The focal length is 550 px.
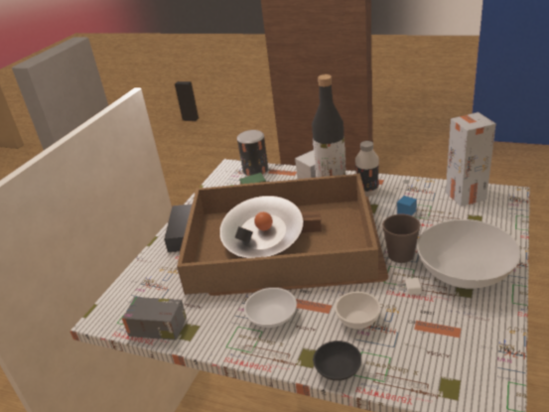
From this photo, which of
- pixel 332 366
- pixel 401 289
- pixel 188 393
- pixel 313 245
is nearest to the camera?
pixel 332 366

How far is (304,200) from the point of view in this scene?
1355 millimetres

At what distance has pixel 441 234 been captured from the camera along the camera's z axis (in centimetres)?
115.3

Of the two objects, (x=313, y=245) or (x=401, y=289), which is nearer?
(x=401, y=289)

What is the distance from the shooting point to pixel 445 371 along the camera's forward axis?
35.63 inches

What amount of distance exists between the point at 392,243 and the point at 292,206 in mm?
258

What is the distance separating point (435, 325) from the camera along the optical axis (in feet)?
3.258

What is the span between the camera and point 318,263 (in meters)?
1.091

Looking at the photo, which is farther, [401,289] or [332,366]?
[401,289]

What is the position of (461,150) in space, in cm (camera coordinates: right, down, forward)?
(41.9, -12.5, 122.9)

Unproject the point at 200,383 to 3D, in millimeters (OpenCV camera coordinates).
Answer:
(-284, 678, 2100)

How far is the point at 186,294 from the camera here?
3.734ft

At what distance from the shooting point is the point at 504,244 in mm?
1098

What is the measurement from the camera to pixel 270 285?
1123mm

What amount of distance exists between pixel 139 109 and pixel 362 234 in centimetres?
78.4

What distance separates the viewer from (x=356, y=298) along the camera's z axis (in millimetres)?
1043

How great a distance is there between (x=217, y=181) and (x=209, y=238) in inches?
10.85

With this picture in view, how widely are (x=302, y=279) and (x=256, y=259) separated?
10.4cm

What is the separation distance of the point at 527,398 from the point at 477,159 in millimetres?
1090

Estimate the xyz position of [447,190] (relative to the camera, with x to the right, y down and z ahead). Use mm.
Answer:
(422, -39, 1336)

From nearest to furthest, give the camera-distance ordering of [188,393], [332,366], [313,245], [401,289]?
[332,366] < [401,289] < [313,245] < [188,393]

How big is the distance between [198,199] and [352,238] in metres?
0.381
